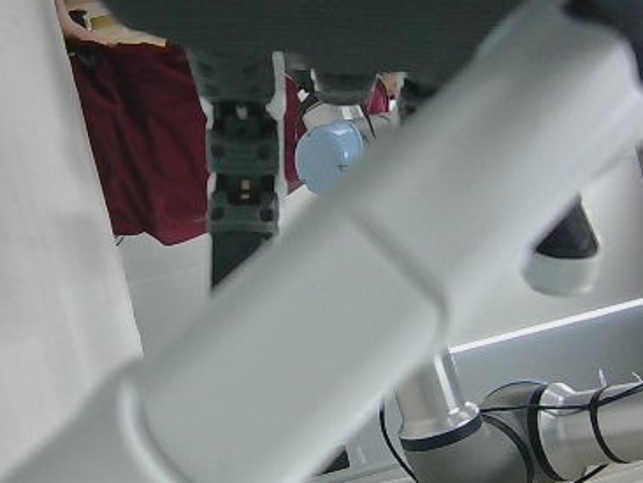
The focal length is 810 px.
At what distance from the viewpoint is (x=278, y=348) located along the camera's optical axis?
0.06 meters

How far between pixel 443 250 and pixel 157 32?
5.0 centimetres

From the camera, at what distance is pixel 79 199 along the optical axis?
3.363 ft

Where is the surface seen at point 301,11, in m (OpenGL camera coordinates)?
(-0.002, 0.025, -0.090)

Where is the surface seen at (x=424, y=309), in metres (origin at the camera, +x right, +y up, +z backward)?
(0.008, -0.005, -0.063)

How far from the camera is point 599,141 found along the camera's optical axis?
0.236 ft

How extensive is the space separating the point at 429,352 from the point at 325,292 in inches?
0.42

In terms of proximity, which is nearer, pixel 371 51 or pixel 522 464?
pixel 371 51

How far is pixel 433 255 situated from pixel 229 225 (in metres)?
0.15

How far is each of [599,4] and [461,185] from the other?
22mm

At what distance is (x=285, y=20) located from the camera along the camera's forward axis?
0.301 feet

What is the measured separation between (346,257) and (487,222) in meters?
0.01

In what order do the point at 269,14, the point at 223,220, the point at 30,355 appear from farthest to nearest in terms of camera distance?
the point at 30,355
the point at 223,220
the point at 269,14

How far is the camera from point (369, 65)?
0.10m

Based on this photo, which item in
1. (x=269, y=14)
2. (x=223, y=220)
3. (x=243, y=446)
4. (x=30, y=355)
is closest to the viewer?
(x=243, y=446)

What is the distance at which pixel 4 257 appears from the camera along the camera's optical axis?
0.71 meters

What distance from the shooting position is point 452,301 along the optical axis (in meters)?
0.07

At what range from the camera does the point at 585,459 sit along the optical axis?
0.81 m

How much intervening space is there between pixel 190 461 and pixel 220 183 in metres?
0.15

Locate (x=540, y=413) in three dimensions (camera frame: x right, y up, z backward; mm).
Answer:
(229, -180, -836)

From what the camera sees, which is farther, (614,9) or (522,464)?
(522,464)

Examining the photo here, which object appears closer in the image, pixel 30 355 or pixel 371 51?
pixel 371 51

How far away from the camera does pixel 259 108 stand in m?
0.20
